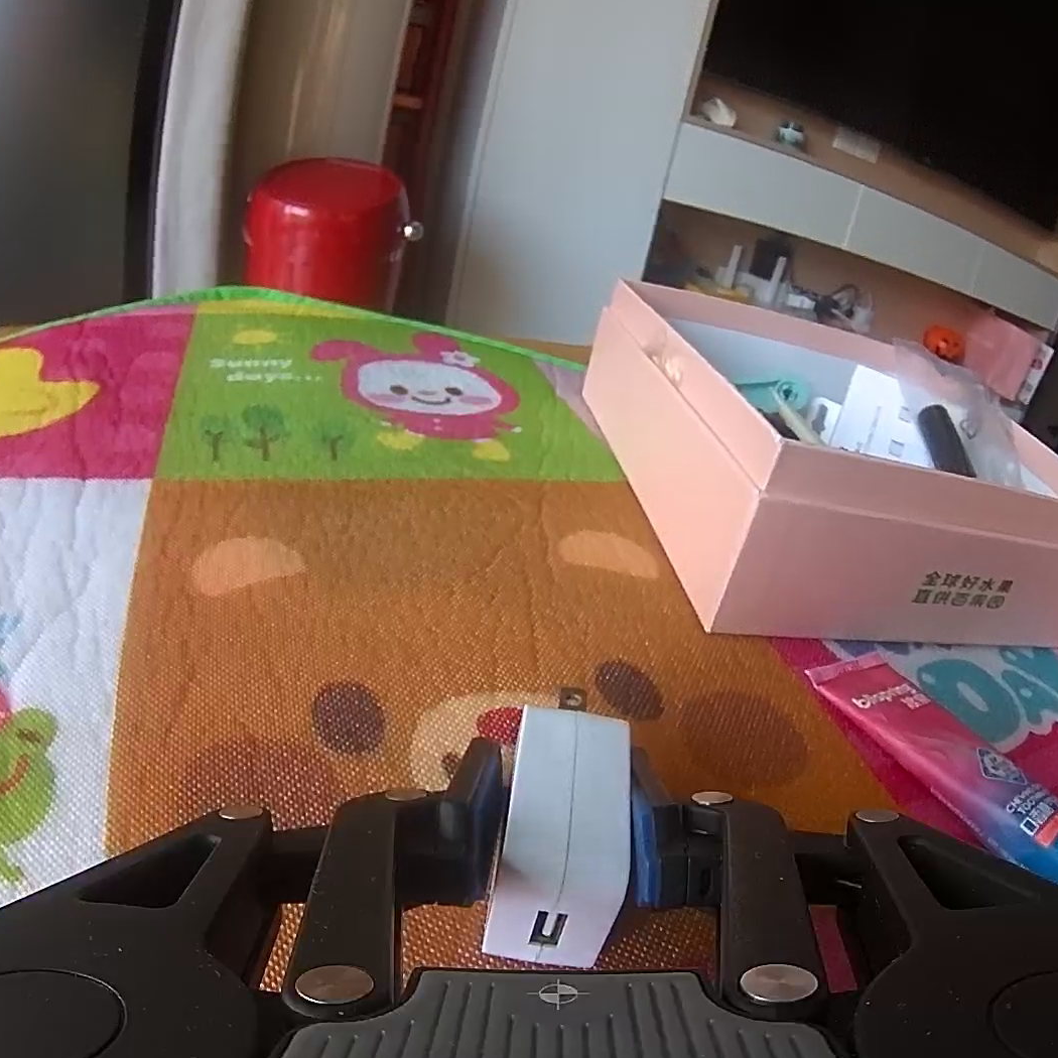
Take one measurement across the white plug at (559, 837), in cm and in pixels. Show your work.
True span: about 1.9 cm
Edges: (505, 828), (630, 850)
Apparent span = sqrt((630 - 505)^2 + (850 - 828)^2) = 127 px
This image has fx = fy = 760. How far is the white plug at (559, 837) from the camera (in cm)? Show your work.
Depth = focal length * true span / apparent span = 760 * 1.9 / 127 = 11.4 cm
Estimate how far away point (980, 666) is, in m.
0.26
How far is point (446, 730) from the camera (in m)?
0.18
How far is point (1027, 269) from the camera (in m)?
2.03
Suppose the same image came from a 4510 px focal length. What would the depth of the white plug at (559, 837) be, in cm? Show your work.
Depth = focal length * true span / apparent span = 4510 * 1.9 / 127 = 67.5 cm
